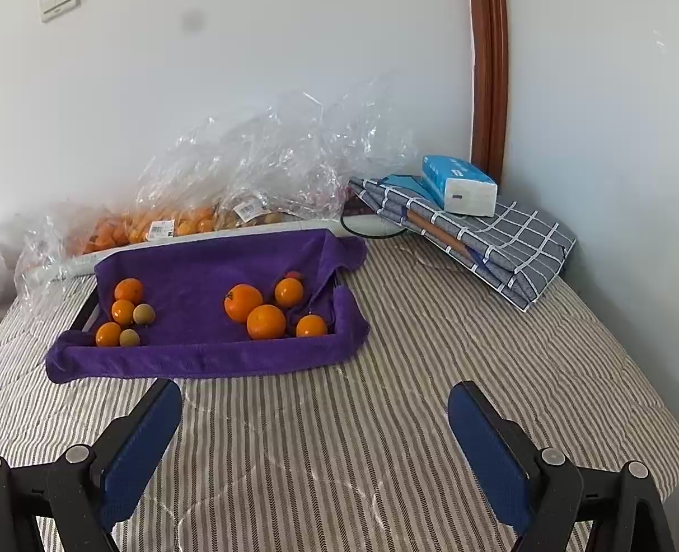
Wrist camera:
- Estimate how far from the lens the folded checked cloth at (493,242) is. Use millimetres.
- Roughly 418 millimetres.
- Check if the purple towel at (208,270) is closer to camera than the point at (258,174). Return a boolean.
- True
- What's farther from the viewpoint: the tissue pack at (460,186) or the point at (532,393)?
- The tissue pack at (460,186).
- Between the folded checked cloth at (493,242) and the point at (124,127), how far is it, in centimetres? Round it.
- Roughly 64 centimetres.
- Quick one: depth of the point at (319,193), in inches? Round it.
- Roughly 20 inches.
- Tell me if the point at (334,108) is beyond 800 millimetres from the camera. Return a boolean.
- False
